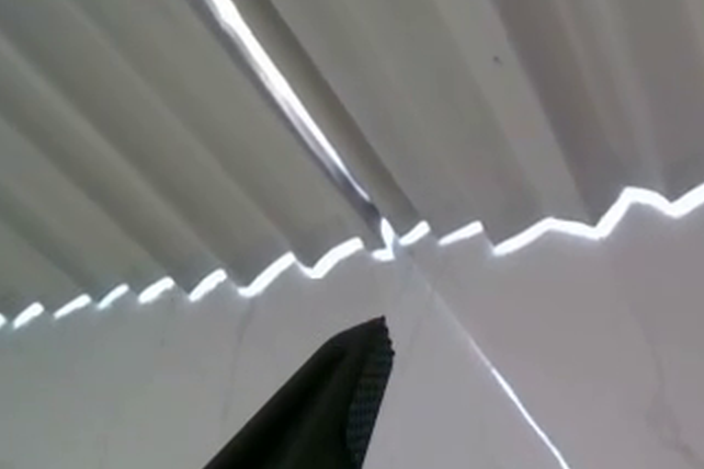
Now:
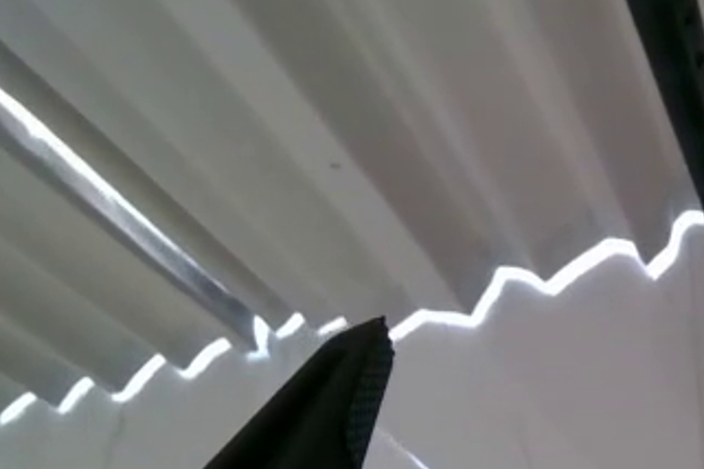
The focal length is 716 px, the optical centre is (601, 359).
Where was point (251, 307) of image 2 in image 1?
[382, 211]
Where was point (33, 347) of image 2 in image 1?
[180, 232]
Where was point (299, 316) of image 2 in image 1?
[424, 225]
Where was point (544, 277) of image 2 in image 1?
[671, 199]
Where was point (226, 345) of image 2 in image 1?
[358, 245]
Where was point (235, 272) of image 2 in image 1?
[375, 173]
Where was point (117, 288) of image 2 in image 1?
[268, 176]
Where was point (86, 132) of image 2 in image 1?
[275, 15]
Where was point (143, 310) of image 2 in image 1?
[283, 203]
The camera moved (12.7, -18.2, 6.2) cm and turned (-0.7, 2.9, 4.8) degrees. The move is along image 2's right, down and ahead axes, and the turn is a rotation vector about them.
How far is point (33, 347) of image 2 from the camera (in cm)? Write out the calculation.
Match in image 1: (180, 232)
Lens distortion: small
With the camera's turn undone = (180, 232) rotated by (0.7, -2.9, -4.8) degrees = (119, 257)
Disparity in y = 257 - 347 = -90 px
Pixels from centre = 257 - 359 = -102 px
Depth = (focal length · move down - pixels from centre · move ahead) / disparity = (716 · (-18.2) - (-102) · 6.2) / (-90) = (-13031.2 - (-632.4)) / (-90) = -12398.8 / (-90) = 137.8 cm
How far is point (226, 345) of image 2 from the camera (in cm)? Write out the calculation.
Match in image 1: (358, 245)
Lens distortion: small
With the camera's turn undone = (358, 245) rotated by (0.7, -2.9, -4.8) degrees = (307, 256)
Disparity in y = 256 - 345 = -89 px
Pixels from centre = 256 - 359 = -103 px
Depth = (focal length · move down - pixels from centre · move ahead) / disparity = (716 · (-18.2) - (-103) · 6.2) / (-89) = (-13031.2 - (-638.6)) / (-89) = -12392.6 / (-89) = 139.2 cm
